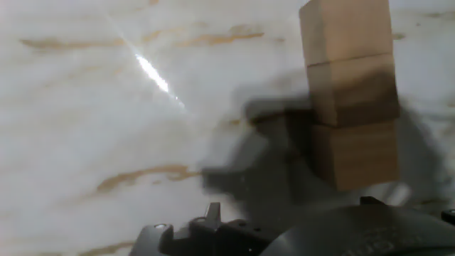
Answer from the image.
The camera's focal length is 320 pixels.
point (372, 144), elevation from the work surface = 5.2 cm
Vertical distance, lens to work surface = 31.5 cm
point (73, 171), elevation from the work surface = 0.0 cm
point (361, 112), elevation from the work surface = 5.2 cm
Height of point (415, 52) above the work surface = 0.0 cm
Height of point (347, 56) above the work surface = 5.4 cm
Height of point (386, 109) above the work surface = 5.3 cm
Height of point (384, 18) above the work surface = 5.5 cm
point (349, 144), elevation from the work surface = 5.1 cm
